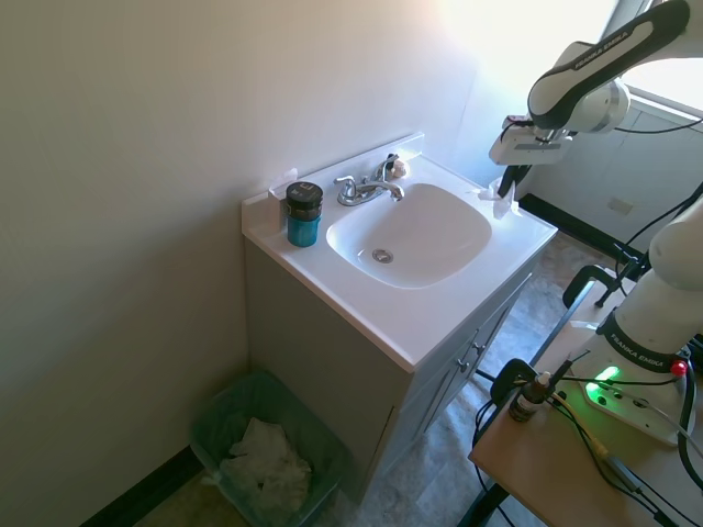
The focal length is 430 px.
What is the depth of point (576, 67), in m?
0.674
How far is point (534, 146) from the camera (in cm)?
90.2
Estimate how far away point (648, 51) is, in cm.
58.9
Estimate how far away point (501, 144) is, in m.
0.869
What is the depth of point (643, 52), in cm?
59.3
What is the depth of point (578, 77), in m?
0.671
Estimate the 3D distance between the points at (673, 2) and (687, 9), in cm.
1.9
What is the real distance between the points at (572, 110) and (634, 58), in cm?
11.2
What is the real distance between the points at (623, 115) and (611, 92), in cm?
5.2
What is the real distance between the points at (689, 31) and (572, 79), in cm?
15.0
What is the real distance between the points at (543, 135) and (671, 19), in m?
0.307
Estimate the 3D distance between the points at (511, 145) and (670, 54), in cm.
30.6
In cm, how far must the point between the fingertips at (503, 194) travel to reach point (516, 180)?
4.9
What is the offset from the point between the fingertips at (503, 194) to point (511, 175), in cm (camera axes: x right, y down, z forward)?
-0.3, -3.5, -5.6
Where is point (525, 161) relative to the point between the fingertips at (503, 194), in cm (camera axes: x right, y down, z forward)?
1.7, -5.7, -8.6
